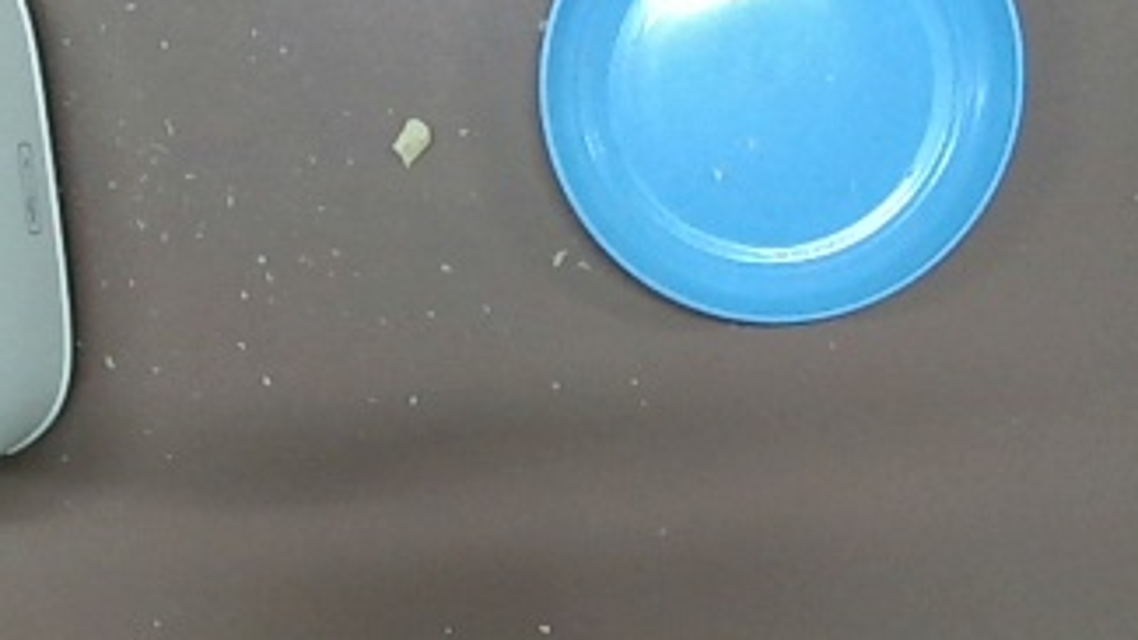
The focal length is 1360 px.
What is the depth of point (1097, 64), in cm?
57.7
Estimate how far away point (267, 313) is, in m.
0.599
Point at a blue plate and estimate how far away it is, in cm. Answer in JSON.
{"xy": [786, 36], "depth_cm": 57.1}
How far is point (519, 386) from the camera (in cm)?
60.1
